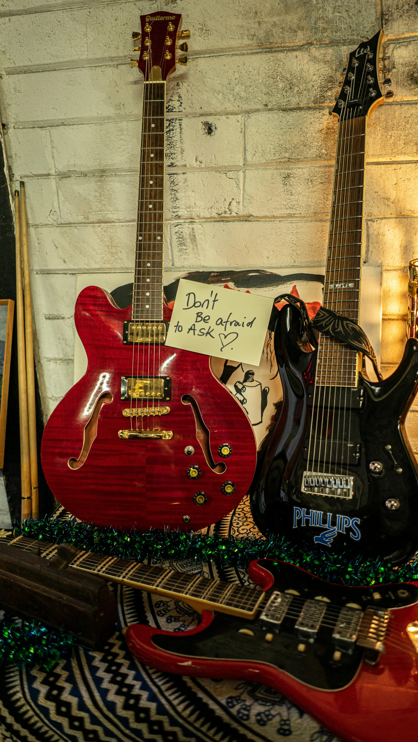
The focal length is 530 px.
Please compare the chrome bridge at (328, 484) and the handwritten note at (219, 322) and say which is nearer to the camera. The chrome bridge.
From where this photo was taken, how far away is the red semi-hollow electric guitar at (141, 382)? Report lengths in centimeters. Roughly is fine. 103 centimeters.
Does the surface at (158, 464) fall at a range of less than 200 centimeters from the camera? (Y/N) Y.
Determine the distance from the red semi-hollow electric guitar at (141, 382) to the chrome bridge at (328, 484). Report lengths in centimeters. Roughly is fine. 40 centimeters.
